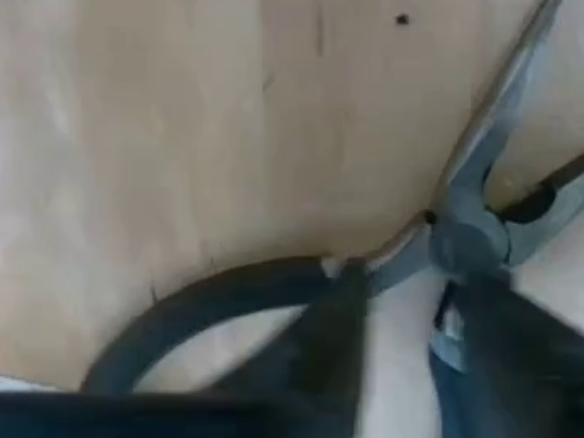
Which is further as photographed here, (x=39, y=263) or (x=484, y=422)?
(x=39, y=263)

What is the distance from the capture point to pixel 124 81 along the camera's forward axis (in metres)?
0.097

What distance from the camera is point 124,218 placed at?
4.25 inches

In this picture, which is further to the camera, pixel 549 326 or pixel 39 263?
pixel 39 263

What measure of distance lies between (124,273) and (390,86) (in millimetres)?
65

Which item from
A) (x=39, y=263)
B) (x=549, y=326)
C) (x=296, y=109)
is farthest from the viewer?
(x=39, y=263)

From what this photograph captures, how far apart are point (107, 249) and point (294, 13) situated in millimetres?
60

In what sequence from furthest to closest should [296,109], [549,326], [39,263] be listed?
[39,263] → [296,109] → [549,326]

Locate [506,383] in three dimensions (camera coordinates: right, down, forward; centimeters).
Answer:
(3.2, 2.4, 7.4)

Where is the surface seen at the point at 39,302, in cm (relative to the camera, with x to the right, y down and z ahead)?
(-5.3, 1.8, 12.1)

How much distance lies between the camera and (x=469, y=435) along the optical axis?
11.1 centimetres

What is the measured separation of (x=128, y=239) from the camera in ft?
0.360

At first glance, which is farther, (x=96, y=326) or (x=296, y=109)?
(x=96, y=326)

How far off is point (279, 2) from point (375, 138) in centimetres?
2.8

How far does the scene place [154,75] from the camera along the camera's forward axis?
9.6 centimetres

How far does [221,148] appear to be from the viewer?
9.8 cm

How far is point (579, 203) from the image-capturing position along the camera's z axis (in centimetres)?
8.4

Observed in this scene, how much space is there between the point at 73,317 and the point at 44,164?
34 millimetres

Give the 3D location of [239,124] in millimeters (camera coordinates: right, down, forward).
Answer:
(-9, -17, 95)

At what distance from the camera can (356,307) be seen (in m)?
0.083

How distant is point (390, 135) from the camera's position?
9.0 cm

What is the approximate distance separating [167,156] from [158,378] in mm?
52

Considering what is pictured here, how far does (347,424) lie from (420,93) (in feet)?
0.176
